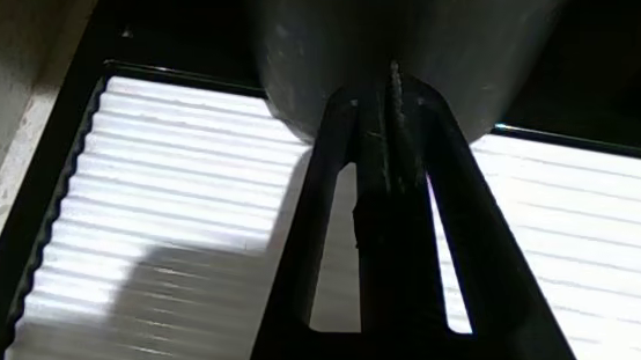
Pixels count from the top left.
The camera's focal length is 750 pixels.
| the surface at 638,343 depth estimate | 14.0 cm |
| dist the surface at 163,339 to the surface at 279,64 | 5.5 cm |
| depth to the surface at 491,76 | 12.9 cm |
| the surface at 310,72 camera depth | 12.9 cm |
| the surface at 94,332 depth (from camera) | 14.0 cm |
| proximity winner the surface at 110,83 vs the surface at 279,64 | the surface at 279,64 |
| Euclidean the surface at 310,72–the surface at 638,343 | 7.8 cm |
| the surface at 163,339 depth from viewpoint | 13.9 cm |
